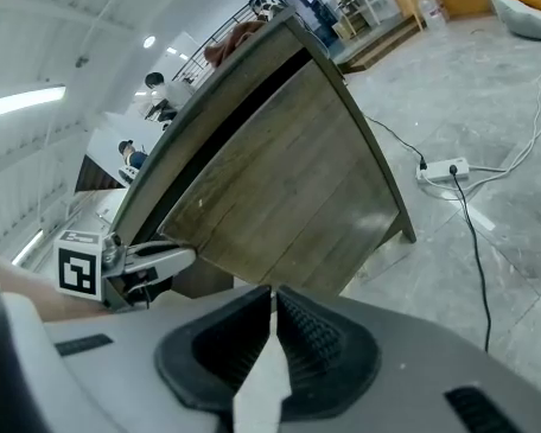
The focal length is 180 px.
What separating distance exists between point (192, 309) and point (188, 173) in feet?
0.986

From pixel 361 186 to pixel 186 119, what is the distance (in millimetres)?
367

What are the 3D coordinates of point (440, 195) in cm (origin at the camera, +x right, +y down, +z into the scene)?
(67.7, -7.1, 54.2)

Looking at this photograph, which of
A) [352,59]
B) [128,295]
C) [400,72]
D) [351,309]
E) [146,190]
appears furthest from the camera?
[352,59]

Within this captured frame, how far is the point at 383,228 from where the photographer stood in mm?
450

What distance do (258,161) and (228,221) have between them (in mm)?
106

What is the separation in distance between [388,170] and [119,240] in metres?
0.539

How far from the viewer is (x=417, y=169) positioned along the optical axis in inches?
25.62

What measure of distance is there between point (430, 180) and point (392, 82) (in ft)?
4.370

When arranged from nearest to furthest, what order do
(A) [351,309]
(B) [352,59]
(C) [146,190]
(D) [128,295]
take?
(A) [351,309], (D) [128,295], (C) [146,190], (B) [352,59]

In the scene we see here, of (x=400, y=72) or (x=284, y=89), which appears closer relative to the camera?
(x=284, y=89)

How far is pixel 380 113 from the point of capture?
3.611ft

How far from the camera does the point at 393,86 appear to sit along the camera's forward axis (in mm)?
1150

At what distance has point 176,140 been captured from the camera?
277 mm

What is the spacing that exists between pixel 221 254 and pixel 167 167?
19.0 centimetres

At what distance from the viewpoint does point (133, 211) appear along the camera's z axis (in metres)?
0.347

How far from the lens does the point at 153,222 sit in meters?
0.379

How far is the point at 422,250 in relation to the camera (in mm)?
513

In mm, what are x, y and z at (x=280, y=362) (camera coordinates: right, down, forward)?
(40, 644, 678)

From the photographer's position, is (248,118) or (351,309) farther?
(248,118)

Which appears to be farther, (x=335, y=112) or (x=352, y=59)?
(x=352, y=59)

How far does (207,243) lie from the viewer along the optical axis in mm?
280

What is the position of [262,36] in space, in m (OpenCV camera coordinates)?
(-0.014, -0.270, 0.193)
